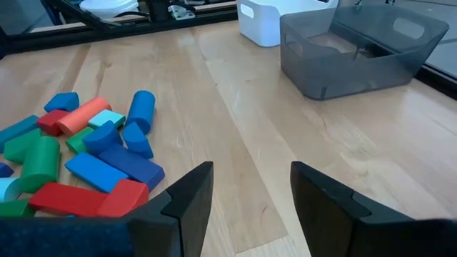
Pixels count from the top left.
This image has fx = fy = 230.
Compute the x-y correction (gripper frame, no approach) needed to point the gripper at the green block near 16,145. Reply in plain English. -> Aligning the claw with the green block near 16,145 in gripper coordinates takes 26.0 cm left and 5.7 cm down.
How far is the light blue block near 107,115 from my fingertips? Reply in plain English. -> Close to 26.5 cm.
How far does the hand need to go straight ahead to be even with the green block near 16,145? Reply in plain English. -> The green block near 16,145: 14.8 cm.
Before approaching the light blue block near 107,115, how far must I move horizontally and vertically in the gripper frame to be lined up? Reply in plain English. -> Move the gripper 17.4 cm left and 3.4 cm down.
